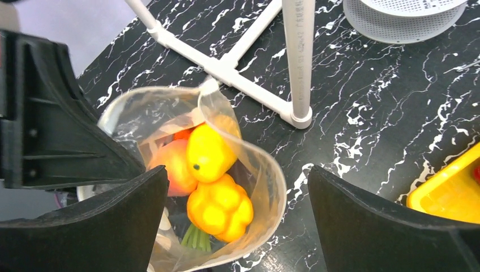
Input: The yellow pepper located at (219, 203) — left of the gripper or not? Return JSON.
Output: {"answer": true}
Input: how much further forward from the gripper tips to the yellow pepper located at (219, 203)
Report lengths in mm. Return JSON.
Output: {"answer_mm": 34}
